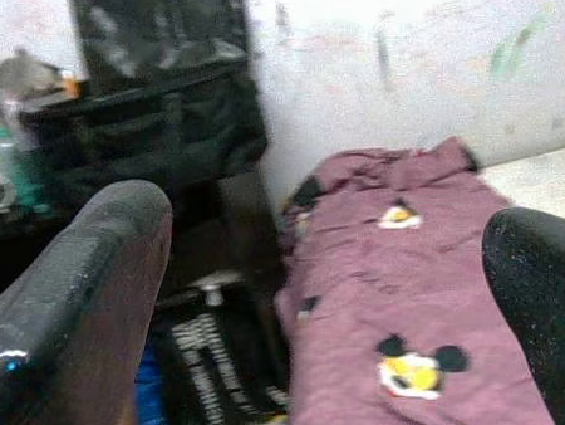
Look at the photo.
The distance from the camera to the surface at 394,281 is 89.9 cm.
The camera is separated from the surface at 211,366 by 119.2 cm.
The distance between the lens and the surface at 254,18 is 127.8 cm.
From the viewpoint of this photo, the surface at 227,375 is 120.1 cm away.
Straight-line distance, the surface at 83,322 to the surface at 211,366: 118.4 cm.
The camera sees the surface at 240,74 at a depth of 101.0 cm.
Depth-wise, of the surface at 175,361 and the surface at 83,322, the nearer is the surface at 83,322.
